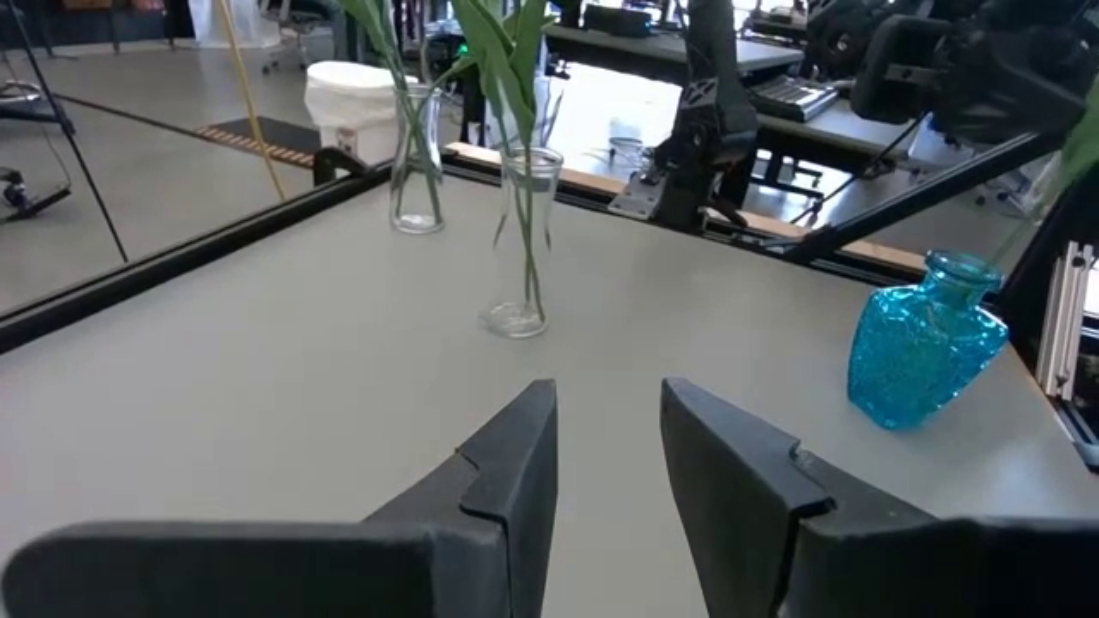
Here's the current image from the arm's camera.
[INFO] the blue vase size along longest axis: 13 centimeters
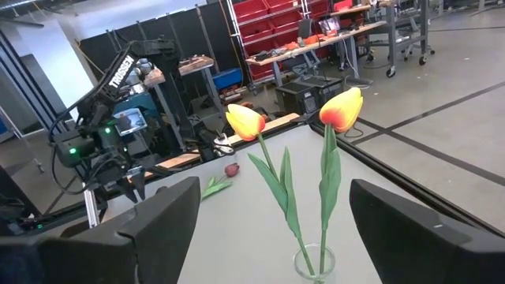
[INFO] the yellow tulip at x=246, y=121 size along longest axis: 5 centimeters
